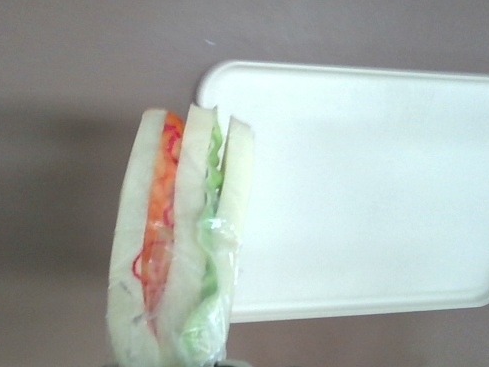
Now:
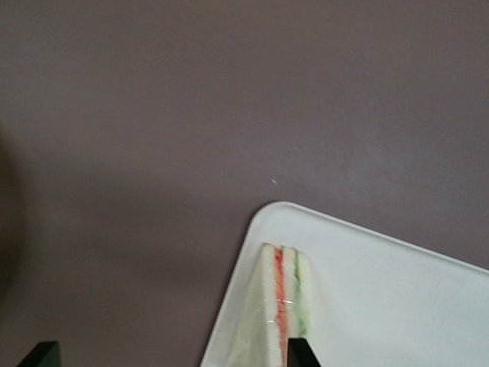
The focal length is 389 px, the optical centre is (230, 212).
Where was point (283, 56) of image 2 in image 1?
out of view
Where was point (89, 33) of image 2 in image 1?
out of view
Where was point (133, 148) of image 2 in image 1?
[33, 51]
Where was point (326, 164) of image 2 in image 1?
[263, 3]
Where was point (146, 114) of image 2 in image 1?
[30, 1]
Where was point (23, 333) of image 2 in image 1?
[4, 291]
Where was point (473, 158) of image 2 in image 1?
out of view
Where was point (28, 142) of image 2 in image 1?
out of view
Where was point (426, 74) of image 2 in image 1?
out of view
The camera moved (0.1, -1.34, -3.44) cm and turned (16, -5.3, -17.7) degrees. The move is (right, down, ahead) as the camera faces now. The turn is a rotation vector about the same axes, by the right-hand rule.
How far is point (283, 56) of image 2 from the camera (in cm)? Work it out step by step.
Same point in image 1: out of view, so can't triangulate
Depth by eye ≈ 38.5 cm
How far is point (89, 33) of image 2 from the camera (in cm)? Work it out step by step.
Same point in image 1: out of view, so can't triangulate
Depth by eye ≈ 38.4 cm
